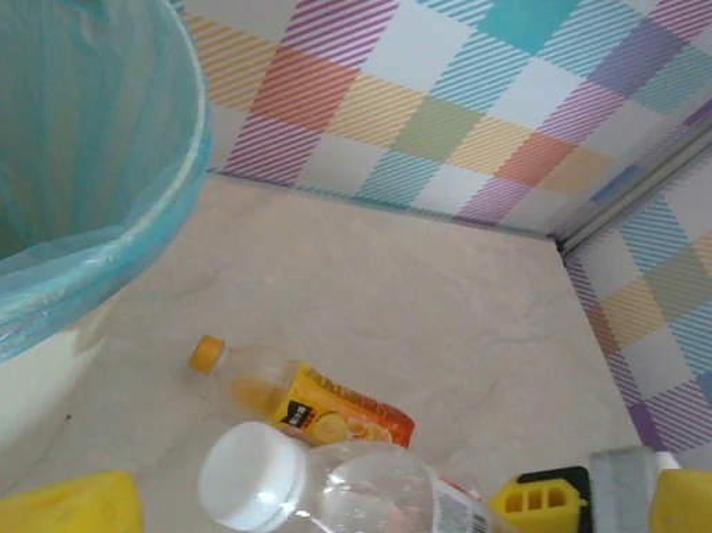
The left/right gap between the gripper fingers and the bottle at x=372, y=528 measures 0.7 cm left.
To be level with the bottle at x=372, y=528, the gripper must still advance 6.8 cm.
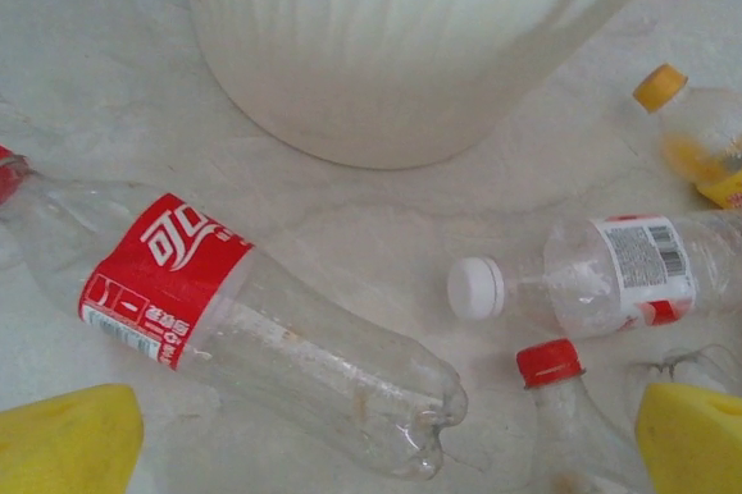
The left/right gap between the gripper fingers and the bin at x=405, y=27 measures 0.7 cm right.
To be level with the bin at x=405, y=27, the gripper must still advance 12.0 cm.
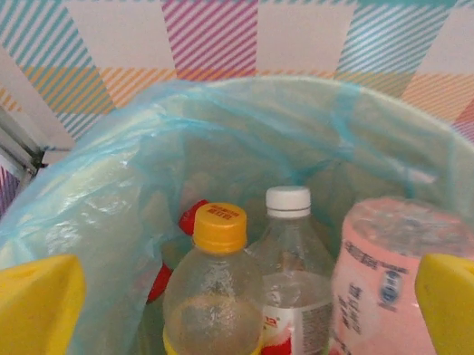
The left/right gap between the gripper fingers and the pink bottle at x=392, y=274 measures 5.9 cm right.
To be level with the yellow-capped bottle at x=217, y=283, the gripper must still advance 7.5 cm.
